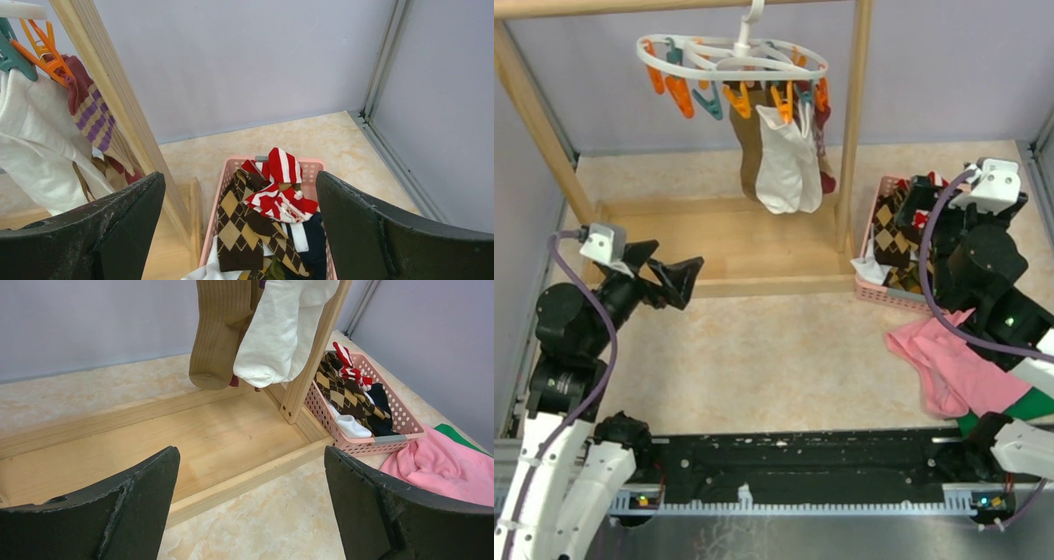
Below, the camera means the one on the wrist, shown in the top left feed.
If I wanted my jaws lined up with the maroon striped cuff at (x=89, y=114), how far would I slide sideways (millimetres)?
left: 186 mm
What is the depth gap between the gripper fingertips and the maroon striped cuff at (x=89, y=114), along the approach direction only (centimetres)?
approx. 13.9 cm
